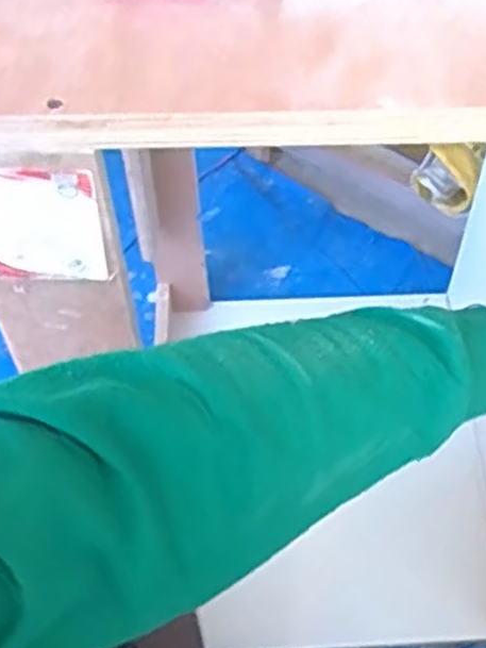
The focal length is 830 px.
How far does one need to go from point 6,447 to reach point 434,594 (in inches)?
35.15

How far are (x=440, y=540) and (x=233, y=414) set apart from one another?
2.682ft

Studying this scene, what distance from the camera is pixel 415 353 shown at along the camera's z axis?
393 mm

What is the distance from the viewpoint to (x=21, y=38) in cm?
39.7

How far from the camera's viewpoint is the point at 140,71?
15.09 inches

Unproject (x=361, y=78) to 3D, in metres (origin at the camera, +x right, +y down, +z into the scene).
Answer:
(0.055, -0.113, 0.379)

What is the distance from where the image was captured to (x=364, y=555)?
3.584 feet

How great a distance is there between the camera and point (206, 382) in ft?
1.15

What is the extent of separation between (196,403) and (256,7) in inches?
7.92

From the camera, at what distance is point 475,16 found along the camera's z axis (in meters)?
0.40

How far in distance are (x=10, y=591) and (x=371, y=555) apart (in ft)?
2.88

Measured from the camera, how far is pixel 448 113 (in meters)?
0.37

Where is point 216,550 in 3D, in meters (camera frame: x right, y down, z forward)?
(-0.011, 0.099, 0.363)

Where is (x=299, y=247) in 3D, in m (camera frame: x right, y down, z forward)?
(0.101, -0.135, 1.459)

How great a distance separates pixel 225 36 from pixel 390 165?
109.4 centimetres

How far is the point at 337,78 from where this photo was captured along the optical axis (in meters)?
0.38

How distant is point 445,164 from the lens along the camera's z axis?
1.28 metres

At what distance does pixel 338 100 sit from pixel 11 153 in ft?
0.49
